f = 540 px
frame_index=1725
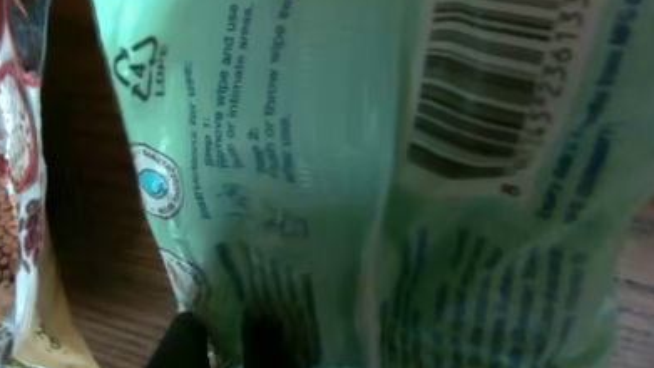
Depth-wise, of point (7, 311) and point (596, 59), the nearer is point (596, 59).
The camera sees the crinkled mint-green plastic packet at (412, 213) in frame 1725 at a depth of 7.8 cm.
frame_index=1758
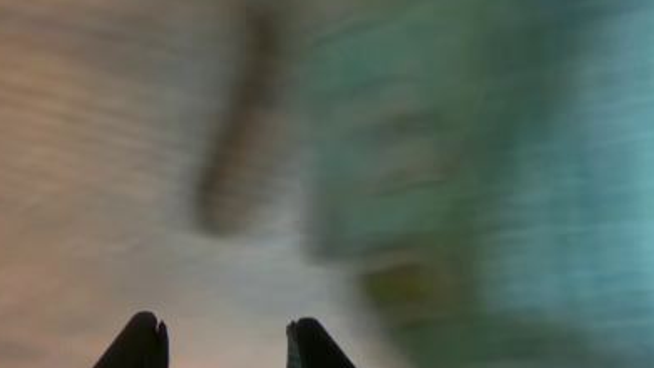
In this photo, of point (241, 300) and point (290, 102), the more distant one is point (241, 300).
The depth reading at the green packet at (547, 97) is 7.9 cm.
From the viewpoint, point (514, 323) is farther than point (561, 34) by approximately 3.7 cm.
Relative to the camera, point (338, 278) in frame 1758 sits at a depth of 10.8 cm.
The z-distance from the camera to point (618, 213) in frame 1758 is 9.1 cm.
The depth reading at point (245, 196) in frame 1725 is 7.8 cm.
